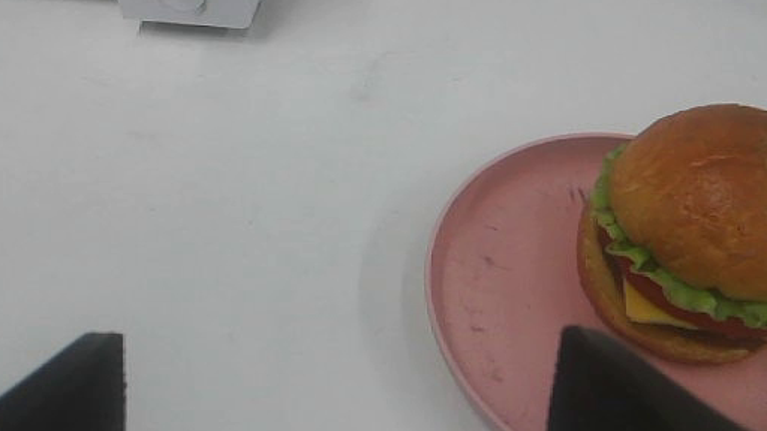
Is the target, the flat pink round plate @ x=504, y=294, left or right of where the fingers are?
Right.

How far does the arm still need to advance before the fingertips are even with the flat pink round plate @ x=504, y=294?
About 25.0cm.

